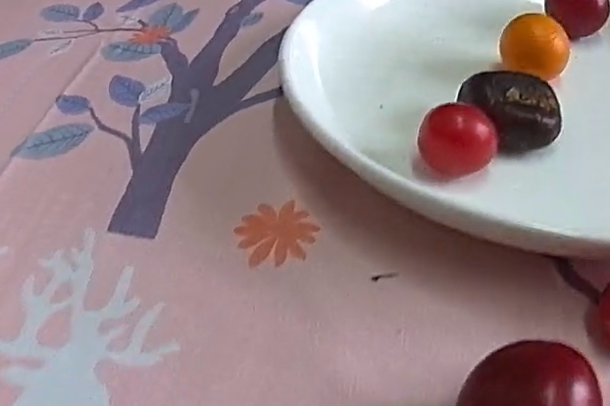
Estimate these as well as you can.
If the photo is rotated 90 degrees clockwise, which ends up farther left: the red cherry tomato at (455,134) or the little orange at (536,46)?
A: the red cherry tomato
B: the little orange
A
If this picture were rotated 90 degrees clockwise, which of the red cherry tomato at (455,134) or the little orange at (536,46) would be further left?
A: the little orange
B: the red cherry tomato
B
